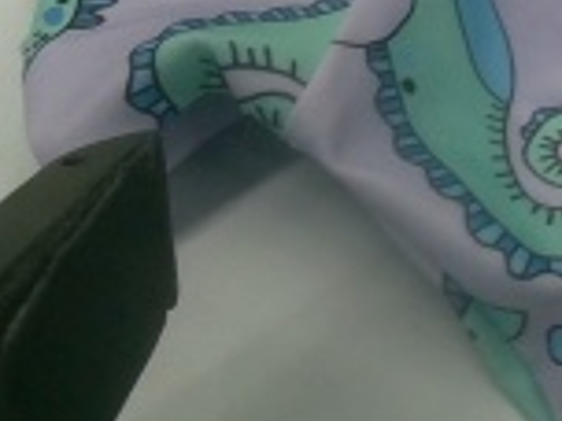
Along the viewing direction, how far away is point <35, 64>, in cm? around 14.5 centimeters
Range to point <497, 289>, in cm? around 12.1 centimeters
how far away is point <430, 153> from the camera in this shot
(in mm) around 126 millimeters
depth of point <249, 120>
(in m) around 0.158 meters
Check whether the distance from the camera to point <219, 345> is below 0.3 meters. yes
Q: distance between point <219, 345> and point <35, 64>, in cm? around 5.8 centimeters
